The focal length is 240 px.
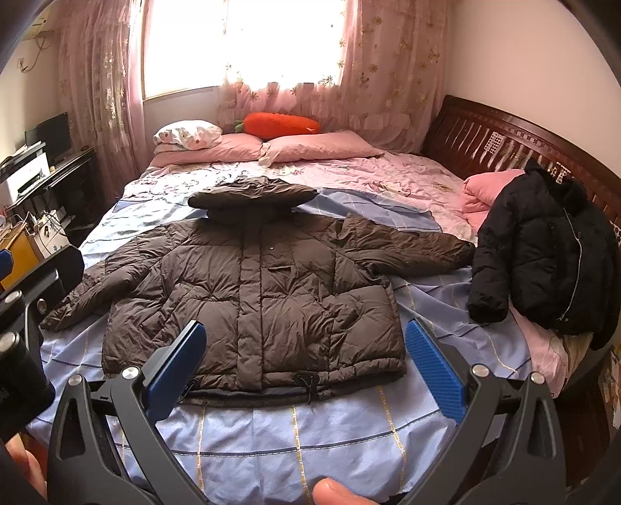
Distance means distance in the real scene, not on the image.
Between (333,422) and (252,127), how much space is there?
152.9cm

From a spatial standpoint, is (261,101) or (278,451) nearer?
(278,451)

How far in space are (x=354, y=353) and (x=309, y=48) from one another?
5.646ft

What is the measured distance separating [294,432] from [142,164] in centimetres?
187.4

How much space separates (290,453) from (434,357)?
1.121 feet

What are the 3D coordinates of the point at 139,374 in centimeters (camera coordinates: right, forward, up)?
(-6.1, 6.3, -4.4)

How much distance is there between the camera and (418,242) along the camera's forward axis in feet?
2.096

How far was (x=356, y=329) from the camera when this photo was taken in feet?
1.407

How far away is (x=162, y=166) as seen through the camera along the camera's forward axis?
113.1cm

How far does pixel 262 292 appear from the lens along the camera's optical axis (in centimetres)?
51.1

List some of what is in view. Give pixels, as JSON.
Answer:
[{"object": "black puffer jacket", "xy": [543, 256]}, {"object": "dark wooden headboard", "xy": [505, 136]}]

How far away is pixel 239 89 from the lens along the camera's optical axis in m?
1.245

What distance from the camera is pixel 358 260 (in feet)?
1.851

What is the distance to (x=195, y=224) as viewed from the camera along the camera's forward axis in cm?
66.4

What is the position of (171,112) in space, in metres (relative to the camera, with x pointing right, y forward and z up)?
(-0.958, 1.264, 1.004)

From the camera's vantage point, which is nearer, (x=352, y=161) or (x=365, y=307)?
(x=365, y=307)

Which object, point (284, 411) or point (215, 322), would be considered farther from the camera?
point (215, 322)

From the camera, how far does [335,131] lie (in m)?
1.476
